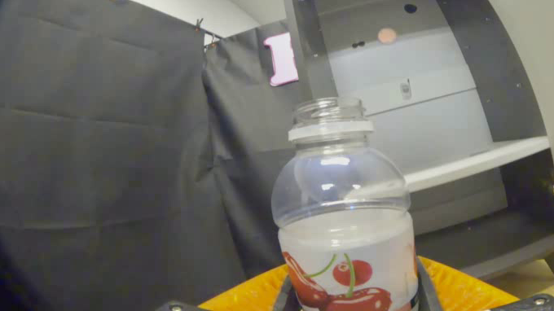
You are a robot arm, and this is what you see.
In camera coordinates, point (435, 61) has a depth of 0.326 metres.
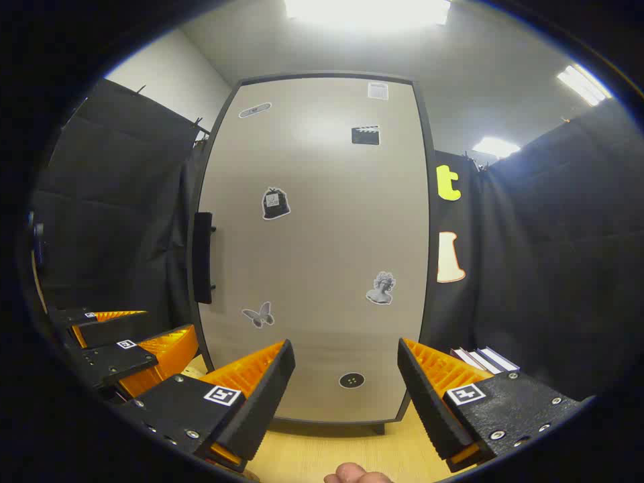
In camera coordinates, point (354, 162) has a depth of 0.291 metres.
